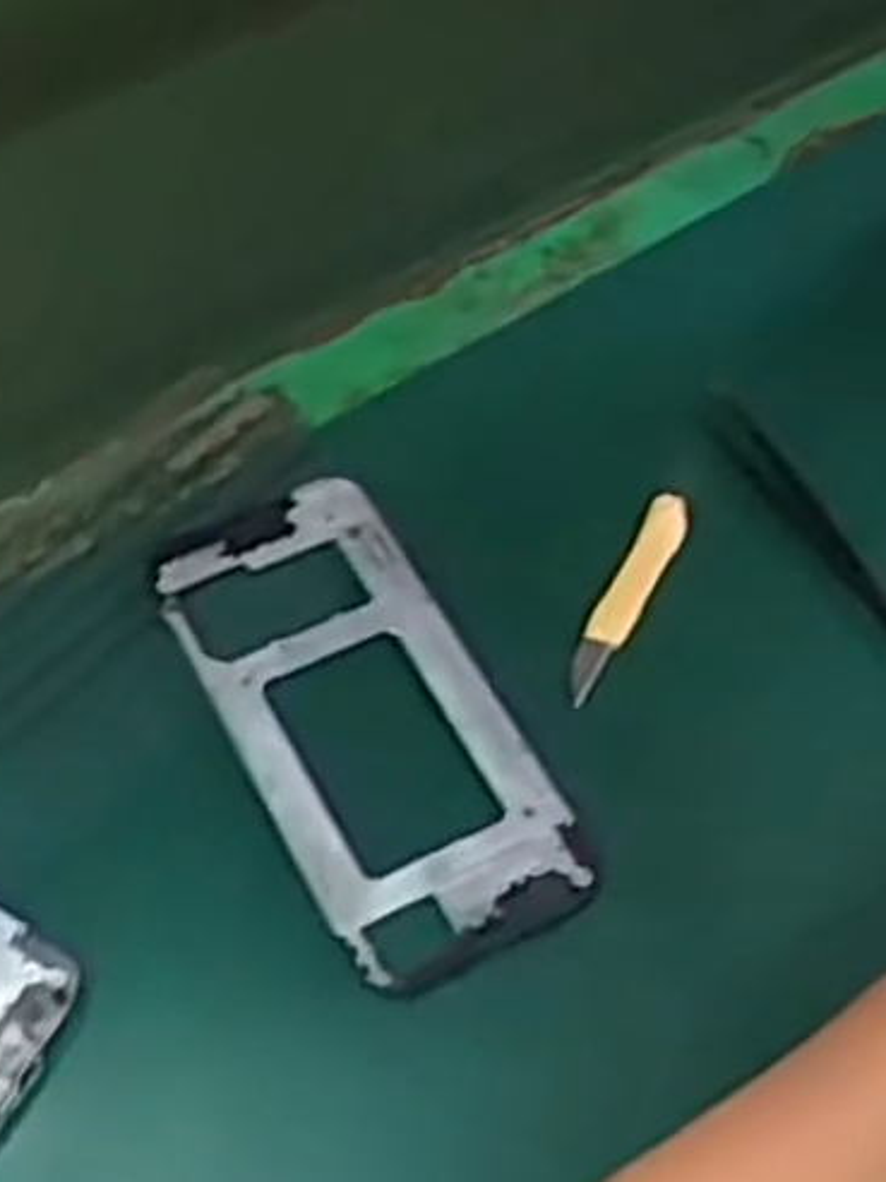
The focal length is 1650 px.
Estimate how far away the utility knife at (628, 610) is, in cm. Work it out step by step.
Edge pixels: (683, 496), (571, 704)
Actual span parallel to the image plane ~ 7.3 cm
Apparent span = sqrt((683 - 571)**2 + (704 - 496)**2) = 236 px
Distance from the camera = focal length * actual span / apparent span = 1650 * 7.3 / 236 = 51.0 cm
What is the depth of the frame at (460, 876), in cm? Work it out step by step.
Edge pixels: (259, 510), (493, 952)
Actual span parallel to the image plane ~ 14.7 cm
Apparent span = sqrt((493 - 259)**2 + (952 - 510)**2) = 500 px
Distance from the camera = focal length * actual span / apparent span = 1650 * 14.7 / 500 = 48.5 cm
